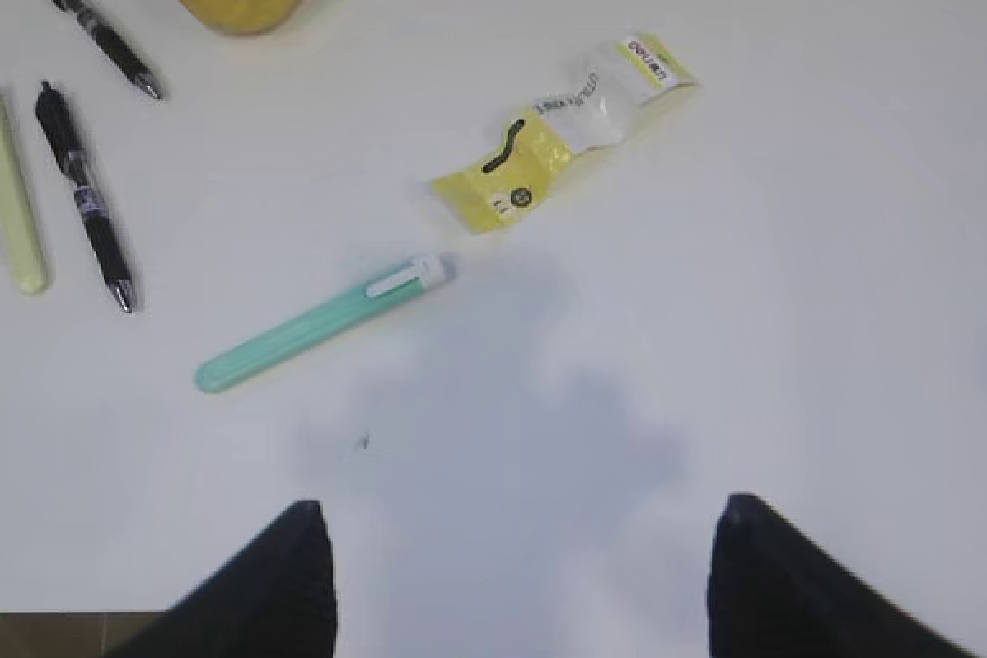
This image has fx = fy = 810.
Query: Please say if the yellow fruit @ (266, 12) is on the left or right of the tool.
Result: Left
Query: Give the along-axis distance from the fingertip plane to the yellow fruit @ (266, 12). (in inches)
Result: Around 13.9 in
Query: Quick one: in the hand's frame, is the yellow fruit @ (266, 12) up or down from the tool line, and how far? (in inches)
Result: Up by 2.3 in
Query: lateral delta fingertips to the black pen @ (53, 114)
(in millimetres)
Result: Left by 234 mm
